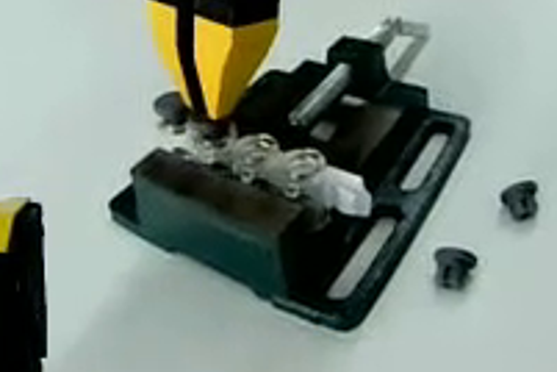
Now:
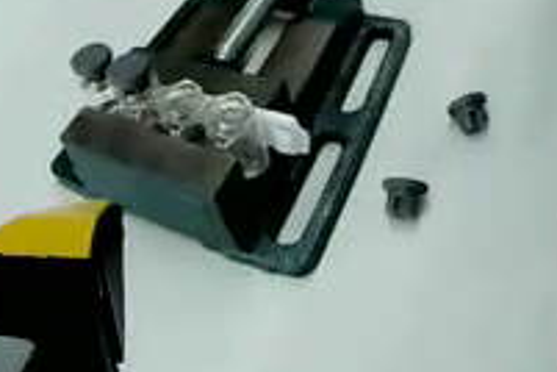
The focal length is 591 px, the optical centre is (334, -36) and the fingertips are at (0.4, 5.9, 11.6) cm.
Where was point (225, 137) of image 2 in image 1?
[295, 188]
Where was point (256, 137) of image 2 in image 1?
[321, 194]
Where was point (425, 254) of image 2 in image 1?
[472, 320]
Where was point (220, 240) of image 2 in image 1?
[273, 286]
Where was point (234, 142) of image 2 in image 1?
[301, 195]
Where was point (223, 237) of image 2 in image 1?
[276, 283]
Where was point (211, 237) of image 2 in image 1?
[264, 282]
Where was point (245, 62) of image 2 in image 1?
[314, 133]
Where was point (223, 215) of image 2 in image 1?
[282, 259]
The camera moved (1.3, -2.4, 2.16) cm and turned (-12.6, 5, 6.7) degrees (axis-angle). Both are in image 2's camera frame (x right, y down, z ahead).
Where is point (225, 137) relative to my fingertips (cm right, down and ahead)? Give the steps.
Same point in image 1: (295, 188)
Lens distortion: significant, but it mostly cancels in the depth
Corrected for the turn = (295, 188) rotated by (12.6, -5, -6.7) degrees = (264, 56)
Parallax in y = 56 - 137 = -81 px
Pixels from centre = 56 - (-36) = 92 px
Depth = (focal length * move down - pixels from centre * move ahead) / parallax = (591 * (-2.4) - 92 * 2.16) / (-81) = (-1418.4 - 198.72) / (-81) = -1617.12 / (-81) = 20.0 cm
Right of the camera ~ -3.8 cm
Down from the camera ~ 6.1 cm
From the fingertips = (right, down, depth) - fingertips = (-3.8, 6.1, 20.0) - (0.4, 5.9, 11.6) = (-4.2, 0.2, 8.4) cm
Between the fingers? no
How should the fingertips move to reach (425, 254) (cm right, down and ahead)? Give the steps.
Same point in image 1: (472, 320)
Lens distortion: too large to triangulate
Estimated depth ~ 20.7 cm
Right of the camera ~ 3.5 cm
Down from the camera ~ 11.2 cm
From the fingertips = (right, down, depth) - fingertips = (3.5, 11.2, 20.7) - (0.4, 5.9, 11.6) = (3.1, 5.3, 9.1) cm
Between the fingers? no
